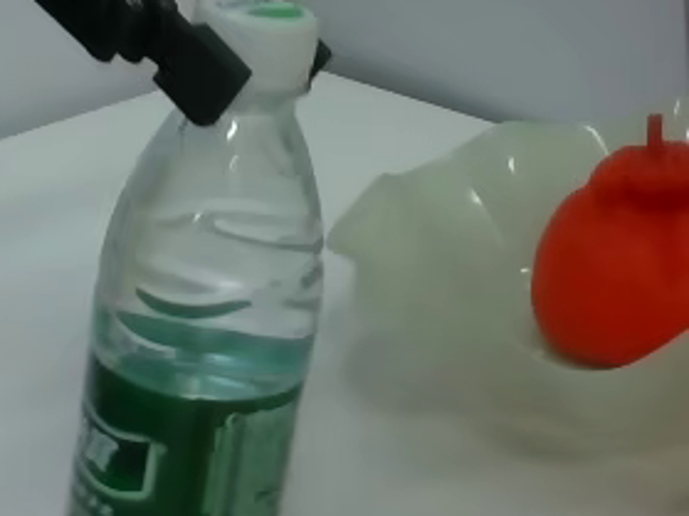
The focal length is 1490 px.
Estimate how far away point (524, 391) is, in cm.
48.5
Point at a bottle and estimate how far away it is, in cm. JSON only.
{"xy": [211, 267], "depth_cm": 37.9}
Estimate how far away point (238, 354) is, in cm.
38.3
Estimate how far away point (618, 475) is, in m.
0.47
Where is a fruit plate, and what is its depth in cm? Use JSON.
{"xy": [438, 238], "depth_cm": 58.4}
